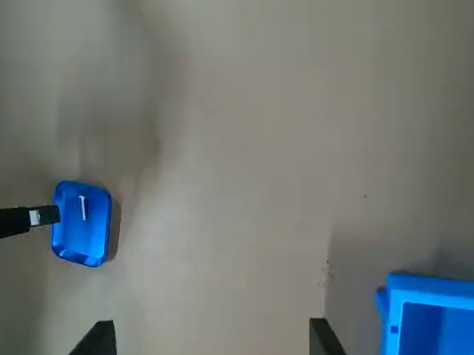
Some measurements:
The tray at (x=89, y=237) — left of the gripper or not? Write 1 for yes and 0 for no.
Answer:
1
how far forward along the tool axis is the screw at (x=82, y=208) relative to the finger tips
I need it in centimeters.
Answer:
27.4 cm
how far do I still have to push forward to be even with the tray at (x=89, y=237)
I need it in centimeters.
Answer:
27.7 cm
Do I correct left or right to get aligned with the screw at (x=82, y=208)?
Answer:
left
